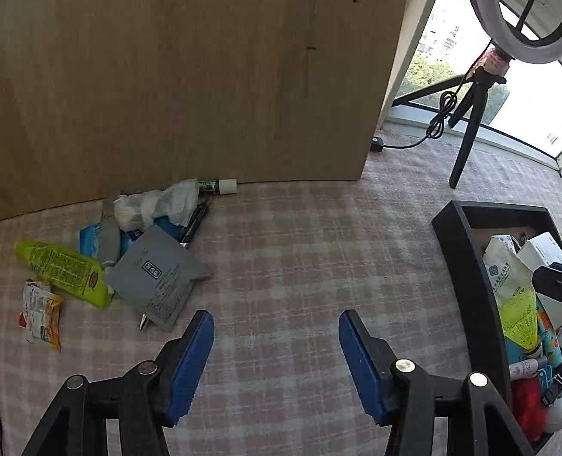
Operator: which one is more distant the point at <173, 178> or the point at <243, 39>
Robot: The point at <173, 178>.
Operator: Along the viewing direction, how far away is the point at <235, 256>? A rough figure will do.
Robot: Approximately 243 mm.
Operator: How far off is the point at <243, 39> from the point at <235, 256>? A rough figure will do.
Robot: Approximately 193 mm.
